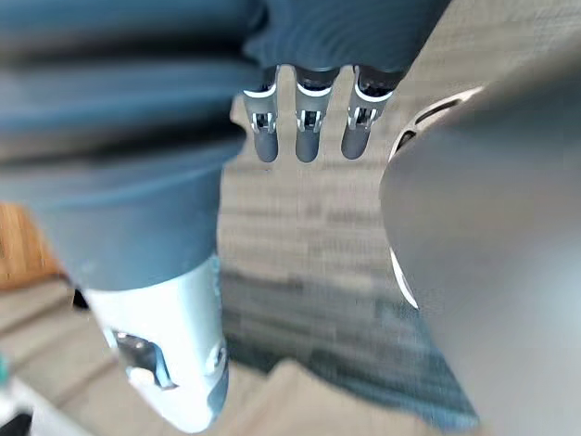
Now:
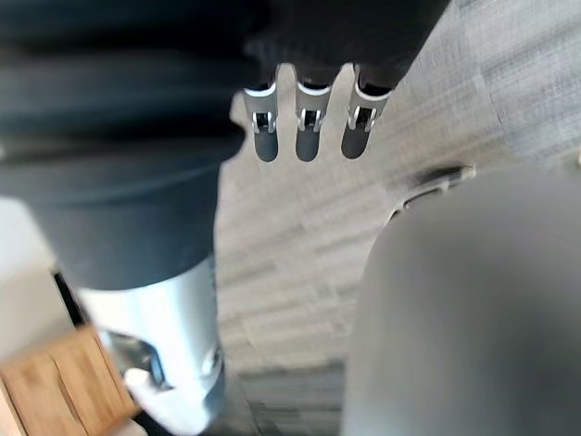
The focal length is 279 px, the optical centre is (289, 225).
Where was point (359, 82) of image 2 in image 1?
on the gripper
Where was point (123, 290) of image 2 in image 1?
on the gripper
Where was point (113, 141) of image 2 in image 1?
on the gripper
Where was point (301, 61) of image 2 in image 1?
on the gripper
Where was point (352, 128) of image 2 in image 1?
on the gripper
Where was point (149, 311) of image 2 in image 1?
on the gripper
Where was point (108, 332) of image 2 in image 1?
on the gripper
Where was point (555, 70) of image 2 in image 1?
out of view
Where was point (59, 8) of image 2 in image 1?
on the gripper
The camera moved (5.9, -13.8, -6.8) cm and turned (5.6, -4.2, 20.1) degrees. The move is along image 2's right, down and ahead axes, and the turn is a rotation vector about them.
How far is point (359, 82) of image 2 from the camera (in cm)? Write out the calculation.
Match in image 1: it moves with the camera, so can't triangulate
Estimated depth ≈ 11.1 cm
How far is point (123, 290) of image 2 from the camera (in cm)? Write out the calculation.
Match in image 1: it moves with the camera, so can't triangulate
Estimated depth ≈ 6.9 cm
